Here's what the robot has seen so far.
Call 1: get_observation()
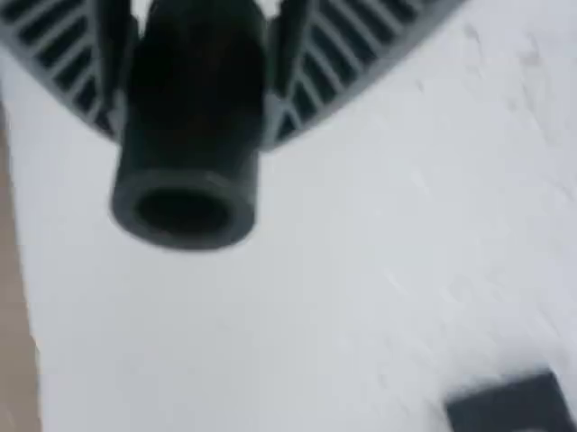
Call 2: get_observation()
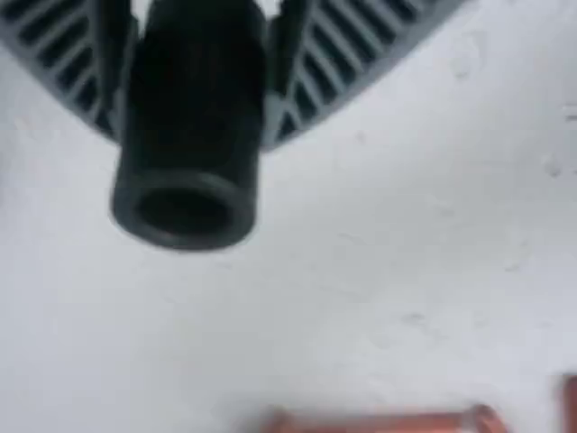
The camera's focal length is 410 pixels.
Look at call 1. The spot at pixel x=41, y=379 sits 24 cm from the camera.
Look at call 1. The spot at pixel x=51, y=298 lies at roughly 25 cm from the camera.
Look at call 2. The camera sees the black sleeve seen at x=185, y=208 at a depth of 11 cm.
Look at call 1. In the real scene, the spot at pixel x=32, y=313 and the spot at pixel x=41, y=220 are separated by 6 cm, point to point.
